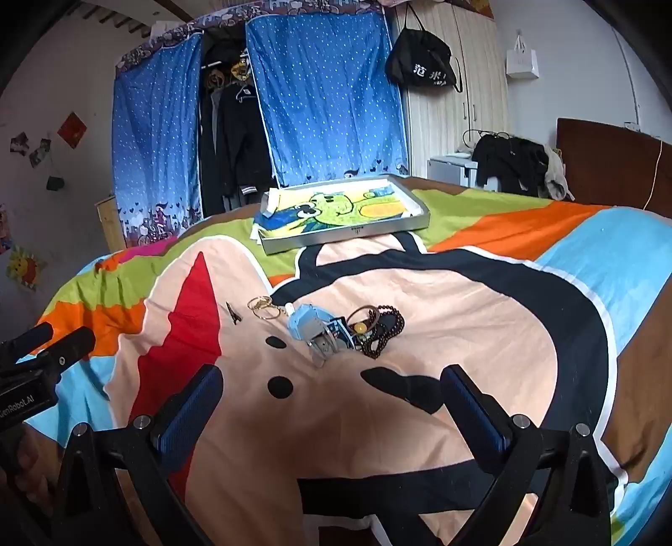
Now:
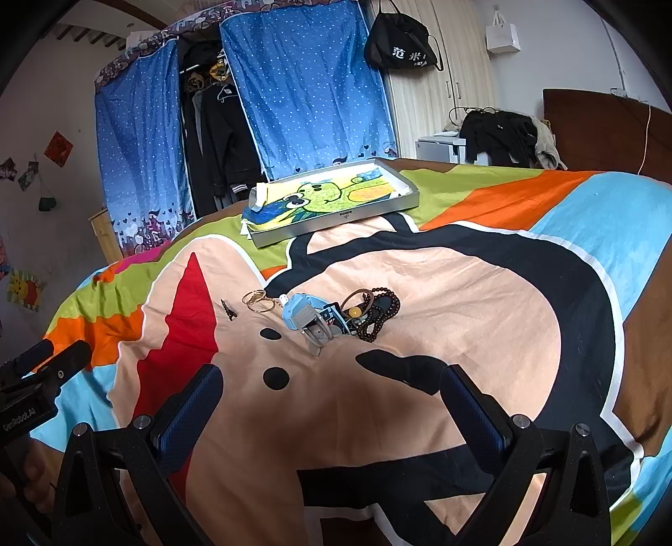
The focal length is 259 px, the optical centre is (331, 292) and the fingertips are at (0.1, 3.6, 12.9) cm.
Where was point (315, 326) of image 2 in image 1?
[320, 338]
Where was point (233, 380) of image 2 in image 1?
[236, 385]
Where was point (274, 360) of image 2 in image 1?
[278, 369]
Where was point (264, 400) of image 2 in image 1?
[267, 407]
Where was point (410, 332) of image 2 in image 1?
[414, 352]
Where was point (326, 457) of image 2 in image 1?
[326, 467]
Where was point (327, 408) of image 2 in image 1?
[329, 420]
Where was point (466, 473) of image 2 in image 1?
[460, 489]
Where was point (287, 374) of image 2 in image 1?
[291, 384]
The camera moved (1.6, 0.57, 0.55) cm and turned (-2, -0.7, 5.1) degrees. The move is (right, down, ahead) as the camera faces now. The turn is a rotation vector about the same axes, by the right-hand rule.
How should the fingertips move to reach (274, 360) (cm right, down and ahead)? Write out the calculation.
Same point in image 1: (278, 369)
Lens distortion: too large to triangulate
Depth by eye ≈ 28.5 cm
Right of the camera ≈ -6.6 cm
Down from the camera ≈ 7.8 cm
Offset = (right, down, depth) - fingertips = (-6.6, 7.8, 28.5) - (0.1, 3.6, 12.9) = (-6.7, 4.2, 15.6) cm
Would closing now pinch that exact spot? no
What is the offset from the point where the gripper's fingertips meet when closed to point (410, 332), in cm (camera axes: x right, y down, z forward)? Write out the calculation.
Same point in image 1: (414, 352)
Lens distortion: small
With the camera's turn undone = (414, 352) rotated by (2, 0.7, -5.1) degrees = (422, 335)
Parallax in x = 422 - 410 = 12 px
Pixels from centre = 422 - 331 = 91 px
Depth = (focal length × move right - pixels from centre × move ahead) / parallax = (259 × 1.6 - 91 × 0.55) / 12 = (414.4 - 50.05) / 12 = 364.35 / 12 = 30.4 cm
Right of the camera ≈ 9.7 cm
Down from the camera ≈ 4.9 cm
Offset = (right, down, depth) - fingertips = (9.7, 4.9, 30.4) - (0.1, 3.6, 12.9) = (9.6, 1.3, 17.5) cm
Would closing now pinch that exact spot? no
